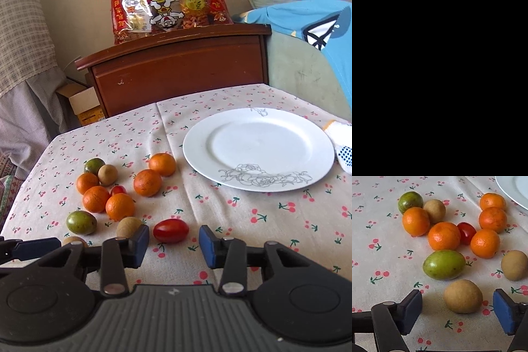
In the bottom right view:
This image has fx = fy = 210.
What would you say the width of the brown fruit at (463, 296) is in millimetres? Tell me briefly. A gripper closing on the brown fruit at (463, 296) needs an opening of about 30 mm.
